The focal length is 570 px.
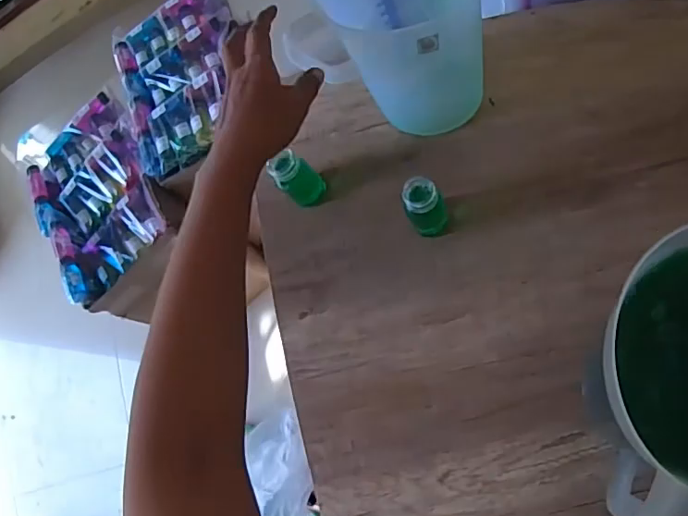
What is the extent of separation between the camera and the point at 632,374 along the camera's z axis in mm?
334

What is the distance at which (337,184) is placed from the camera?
0.648 meters

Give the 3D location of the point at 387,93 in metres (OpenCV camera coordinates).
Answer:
(0.040, -0.171, 0.574)

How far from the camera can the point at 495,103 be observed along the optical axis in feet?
2.050

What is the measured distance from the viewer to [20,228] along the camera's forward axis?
5.899 feet

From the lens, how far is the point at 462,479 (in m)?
0.520

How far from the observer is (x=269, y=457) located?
0.984m

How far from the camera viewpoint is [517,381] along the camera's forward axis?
1.757 ft

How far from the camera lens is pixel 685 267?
12.95 inches

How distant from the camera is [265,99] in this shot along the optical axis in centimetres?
42.1
